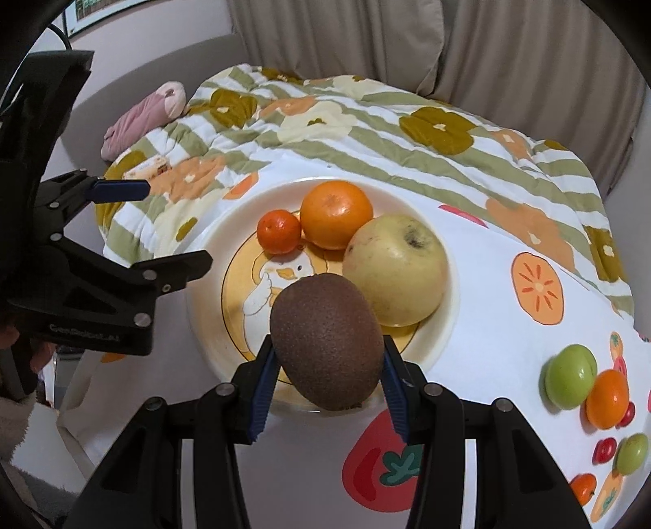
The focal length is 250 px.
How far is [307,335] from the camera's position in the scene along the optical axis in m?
0.10

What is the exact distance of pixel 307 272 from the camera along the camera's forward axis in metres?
0.20

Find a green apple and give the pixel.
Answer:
(570, 377)

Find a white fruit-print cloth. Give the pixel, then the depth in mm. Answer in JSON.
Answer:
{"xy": [509, 285], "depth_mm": 188}

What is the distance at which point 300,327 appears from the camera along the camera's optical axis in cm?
9.7

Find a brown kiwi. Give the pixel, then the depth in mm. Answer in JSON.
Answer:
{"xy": [328, 342], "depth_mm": 92}

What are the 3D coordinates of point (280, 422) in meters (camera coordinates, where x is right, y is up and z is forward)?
(-0.030, -0.097, 0.146)

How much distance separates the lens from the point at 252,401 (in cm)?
7.2

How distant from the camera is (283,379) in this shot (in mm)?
146

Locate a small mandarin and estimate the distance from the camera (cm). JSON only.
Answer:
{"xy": [279, 231], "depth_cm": 18.6}

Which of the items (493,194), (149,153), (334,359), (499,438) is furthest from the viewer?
(149,153)

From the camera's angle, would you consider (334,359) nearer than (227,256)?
Yes

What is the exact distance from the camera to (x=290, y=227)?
0.19 meters

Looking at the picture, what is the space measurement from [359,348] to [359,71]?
128.3 centimetres

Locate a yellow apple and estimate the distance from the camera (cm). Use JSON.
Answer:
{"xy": [397, 271], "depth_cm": 13.1}

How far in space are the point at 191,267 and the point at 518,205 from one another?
2.286ft

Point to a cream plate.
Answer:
[212, 261]

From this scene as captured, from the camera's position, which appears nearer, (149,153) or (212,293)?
(212,293)

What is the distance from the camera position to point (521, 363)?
150 millimetres

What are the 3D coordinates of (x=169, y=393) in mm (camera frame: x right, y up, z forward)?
(-124, -91, 155)

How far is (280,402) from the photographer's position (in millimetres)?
123

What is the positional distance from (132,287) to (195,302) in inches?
3.04

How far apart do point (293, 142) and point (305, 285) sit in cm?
69.0
